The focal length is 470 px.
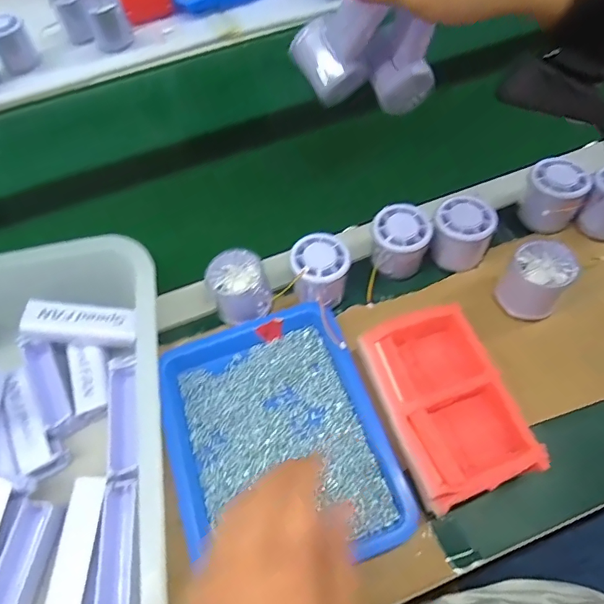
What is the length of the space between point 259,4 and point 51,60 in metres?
0.325

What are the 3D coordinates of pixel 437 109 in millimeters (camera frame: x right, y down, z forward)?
(122, -174, 421)

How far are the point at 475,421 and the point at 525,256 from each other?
15.5 cm

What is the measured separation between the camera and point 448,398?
398 millimetres

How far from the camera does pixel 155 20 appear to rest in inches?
27.68

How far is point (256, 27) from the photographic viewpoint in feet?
2.290

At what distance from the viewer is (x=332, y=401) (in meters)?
0.422

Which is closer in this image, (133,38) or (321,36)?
(321,36)

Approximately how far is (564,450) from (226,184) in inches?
19.11

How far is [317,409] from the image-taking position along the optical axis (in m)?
0.421

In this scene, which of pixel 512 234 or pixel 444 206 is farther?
pixel 512 234

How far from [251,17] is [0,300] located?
544mm

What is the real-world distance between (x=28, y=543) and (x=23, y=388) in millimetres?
130

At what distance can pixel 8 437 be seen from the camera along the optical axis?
1.322 ft

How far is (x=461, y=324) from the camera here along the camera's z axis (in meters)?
0.406

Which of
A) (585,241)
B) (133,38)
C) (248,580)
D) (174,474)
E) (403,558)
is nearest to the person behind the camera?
(248,580)

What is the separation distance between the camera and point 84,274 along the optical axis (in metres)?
0.425

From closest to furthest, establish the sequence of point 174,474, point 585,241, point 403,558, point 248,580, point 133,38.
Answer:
point 248,580
point 174,474
point 585,241
point 403,558
point 133,38

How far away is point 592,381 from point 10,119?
2.840 ft

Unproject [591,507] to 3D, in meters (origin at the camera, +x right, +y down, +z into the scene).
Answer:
(0.245, 0.174, 0.394)

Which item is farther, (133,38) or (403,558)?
(133,38)

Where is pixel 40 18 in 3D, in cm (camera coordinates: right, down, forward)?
(-39.0, -42.3, 69.5)

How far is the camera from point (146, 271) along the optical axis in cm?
41.0
